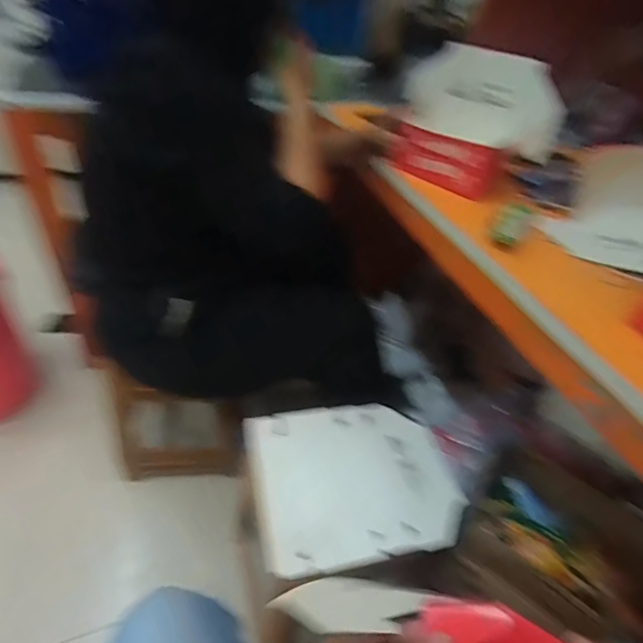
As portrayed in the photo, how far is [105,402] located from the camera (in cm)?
143.5

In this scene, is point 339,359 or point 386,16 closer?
point 339,359

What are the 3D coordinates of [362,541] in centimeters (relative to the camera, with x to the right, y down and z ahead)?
(6.9, 37.4, 73.1)

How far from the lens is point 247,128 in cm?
77.7

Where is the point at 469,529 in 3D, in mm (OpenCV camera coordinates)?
(284, 399, 823)

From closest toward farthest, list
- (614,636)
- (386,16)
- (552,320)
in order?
(552,320), (614,636), (386,16)

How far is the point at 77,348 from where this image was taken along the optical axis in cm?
139.7

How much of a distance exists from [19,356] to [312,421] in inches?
42.25

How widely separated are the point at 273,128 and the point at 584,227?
1.897 ft

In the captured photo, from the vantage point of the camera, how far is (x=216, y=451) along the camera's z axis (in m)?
1.13

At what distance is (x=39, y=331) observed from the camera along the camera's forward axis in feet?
4.63

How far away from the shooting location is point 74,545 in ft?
4.89

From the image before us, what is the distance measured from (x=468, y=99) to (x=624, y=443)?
2.237 ft

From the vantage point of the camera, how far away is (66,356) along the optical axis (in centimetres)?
146.4

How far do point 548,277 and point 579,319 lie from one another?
79 mm

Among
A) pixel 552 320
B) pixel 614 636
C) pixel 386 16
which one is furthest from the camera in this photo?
pixel 386 16

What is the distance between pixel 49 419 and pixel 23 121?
3.277 feet

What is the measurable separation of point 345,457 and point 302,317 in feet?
0.96

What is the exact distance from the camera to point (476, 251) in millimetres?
676

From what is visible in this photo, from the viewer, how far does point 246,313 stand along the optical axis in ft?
2.95

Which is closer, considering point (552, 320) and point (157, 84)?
point (552, 320)

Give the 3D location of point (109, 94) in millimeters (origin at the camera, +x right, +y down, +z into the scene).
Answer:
(-390, -417, 788)
